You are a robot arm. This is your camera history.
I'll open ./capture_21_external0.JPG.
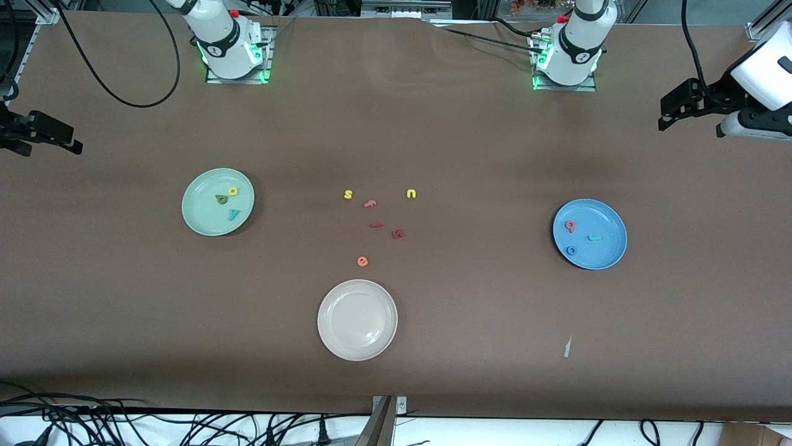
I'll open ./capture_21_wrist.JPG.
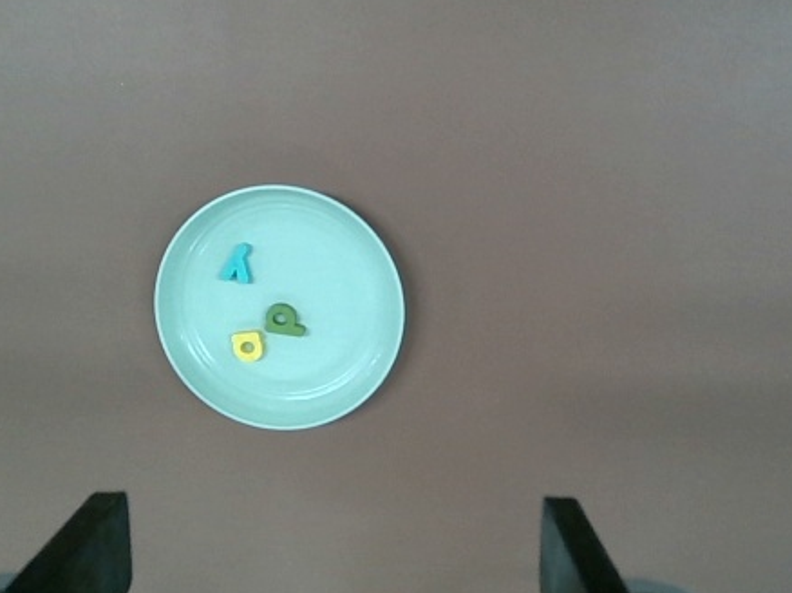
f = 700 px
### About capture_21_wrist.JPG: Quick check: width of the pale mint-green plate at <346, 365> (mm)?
Around 199 mm.

